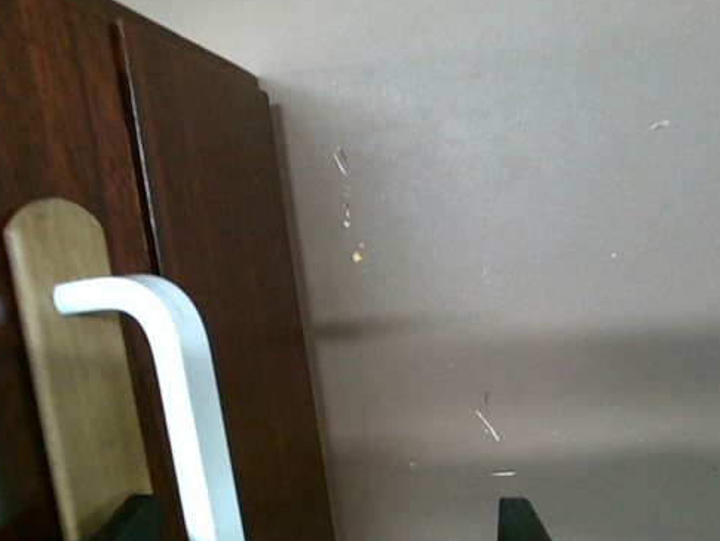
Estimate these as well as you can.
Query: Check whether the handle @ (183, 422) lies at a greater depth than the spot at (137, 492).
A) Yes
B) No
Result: B) No
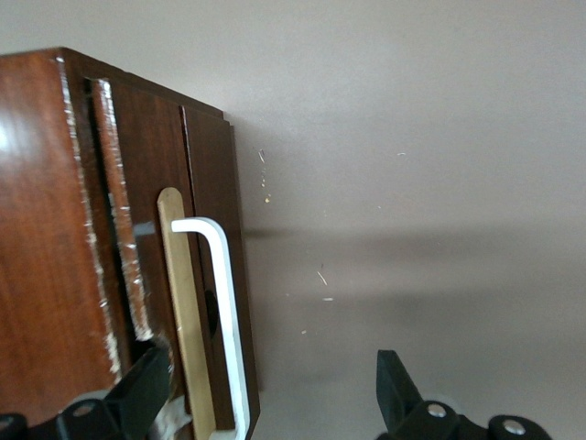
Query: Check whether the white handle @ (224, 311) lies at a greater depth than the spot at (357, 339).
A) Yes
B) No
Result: B) No
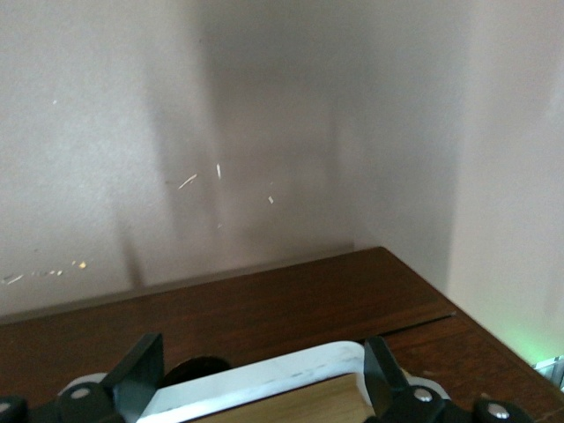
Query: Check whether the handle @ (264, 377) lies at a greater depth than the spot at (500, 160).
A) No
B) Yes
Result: A) No
